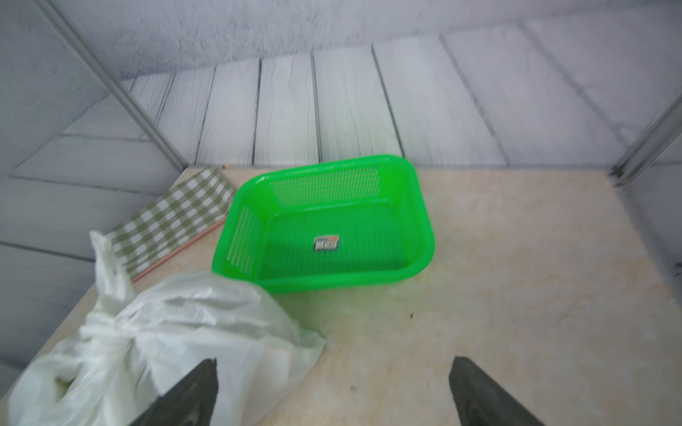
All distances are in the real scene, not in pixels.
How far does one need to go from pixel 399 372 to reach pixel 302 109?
0.551 metres

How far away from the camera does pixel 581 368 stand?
31.4 cm

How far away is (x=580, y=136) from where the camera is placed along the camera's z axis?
45.1 centimetres

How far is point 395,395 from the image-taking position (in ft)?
1.100

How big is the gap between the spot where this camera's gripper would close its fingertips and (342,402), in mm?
308

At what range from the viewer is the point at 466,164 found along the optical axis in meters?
0.545

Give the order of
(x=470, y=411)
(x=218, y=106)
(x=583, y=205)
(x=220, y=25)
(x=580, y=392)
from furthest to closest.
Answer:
(x=218, y=106) → (x=220, y=25) → (x=583, y=205) → (x=580, y=392) → (x=470, y=411)

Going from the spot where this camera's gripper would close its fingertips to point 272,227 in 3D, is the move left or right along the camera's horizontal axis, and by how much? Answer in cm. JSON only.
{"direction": "left", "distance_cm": 14.7}

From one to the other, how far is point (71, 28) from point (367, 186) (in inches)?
28.67

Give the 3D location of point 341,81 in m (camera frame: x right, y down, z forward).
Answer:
(0.010, -0.295, 0.518)

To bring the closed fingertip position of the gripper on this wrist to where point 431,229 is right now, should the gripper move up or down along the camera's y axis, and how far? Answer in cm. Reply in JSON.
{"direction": "up", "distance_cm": 4.6}

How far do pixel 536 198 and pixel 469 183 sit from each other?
12.1 centimetres

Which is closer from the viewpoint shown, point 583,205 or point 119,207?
point 583,205

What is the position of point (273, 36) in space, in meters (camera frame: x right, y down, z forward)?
(-0.130, -0.367, 0.491)

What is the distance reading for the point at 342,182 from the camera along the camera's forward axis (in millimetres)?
510

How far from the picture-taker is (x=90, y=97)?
0.600m

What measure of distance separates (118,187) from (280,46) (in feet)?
1.837

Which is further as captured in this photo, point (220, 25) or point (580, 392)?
point (220, 25)

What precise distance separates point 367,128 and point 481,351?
1.541ft

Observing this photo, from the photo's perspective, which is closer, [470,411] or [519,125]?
[470,411]

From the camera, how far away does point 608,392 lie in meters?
0.296

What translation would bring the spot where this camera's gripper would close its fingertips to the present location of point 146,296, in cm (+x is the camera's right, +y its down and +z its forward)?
(-17.8, 1.0, 12.7)

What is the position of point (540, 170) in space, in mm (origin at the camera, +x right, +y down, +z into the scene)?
(428, -110, 499)

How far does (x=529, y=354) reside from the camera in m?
0.332

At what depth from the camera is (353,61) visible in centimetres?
48.7

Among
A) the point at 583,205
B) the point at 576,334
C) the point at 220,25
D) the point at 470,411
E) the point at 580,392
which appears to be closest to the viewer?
the point at 470,411

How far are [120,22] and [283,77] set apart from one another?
367mm
